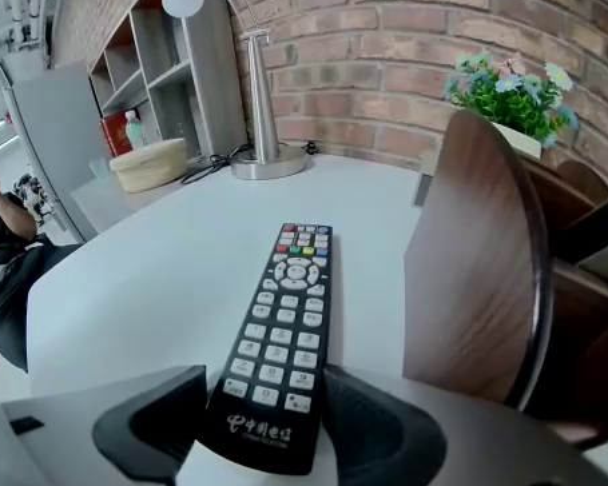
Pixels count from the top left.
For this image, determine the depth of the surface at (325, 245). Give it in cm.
17.0 cm.

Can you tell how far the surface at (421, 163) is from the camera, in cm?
38.7 cm.

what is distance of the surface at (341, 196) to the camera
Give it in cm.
28.8 cm.

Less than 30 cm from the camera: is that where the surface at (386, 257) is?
Yep.

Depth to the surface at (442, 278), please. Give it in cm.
9.7 cm.

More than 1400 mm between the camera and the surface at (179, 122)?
Nope.

